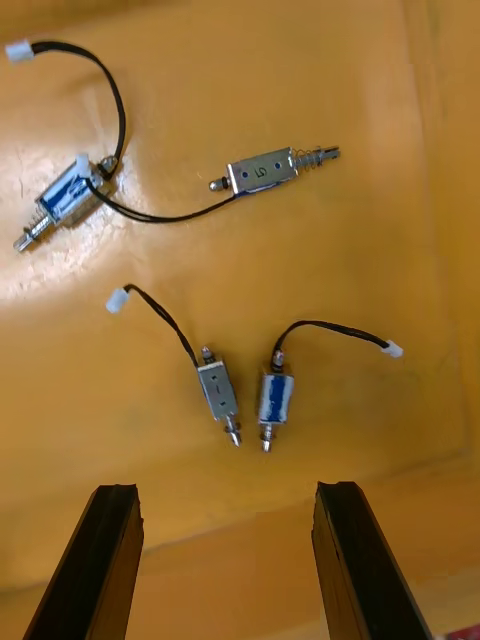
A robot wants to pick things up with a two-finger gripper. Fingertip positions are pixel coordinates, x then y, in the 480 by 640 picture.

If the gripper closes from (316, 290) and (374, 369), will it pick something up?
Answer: Yes

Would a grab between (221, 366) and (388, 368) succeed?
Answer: No

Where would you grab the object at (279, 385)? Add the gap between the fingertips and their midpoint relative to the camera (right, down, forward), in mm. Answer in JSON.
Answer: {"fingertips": [[246, 424], [369, 307]], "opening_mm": 89, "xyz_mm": [40, 30, 206]}

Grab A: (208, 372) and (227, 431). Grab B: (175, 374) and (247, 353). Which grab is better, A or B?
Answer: B

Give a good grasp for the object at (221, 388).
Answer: [[189, 434], [248, 328]]

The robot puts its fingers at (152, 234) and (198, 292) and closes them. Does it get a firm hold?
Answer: No

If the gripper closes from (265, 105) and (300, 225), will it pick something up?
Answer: Yes

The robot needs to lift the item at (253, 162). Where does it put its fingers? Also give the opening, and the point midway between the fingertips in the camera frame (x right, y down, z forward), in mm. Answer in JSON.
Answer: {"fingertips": [[238, 137], [260, 216]], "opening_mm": 37, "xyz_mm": [9, -63, 187]}

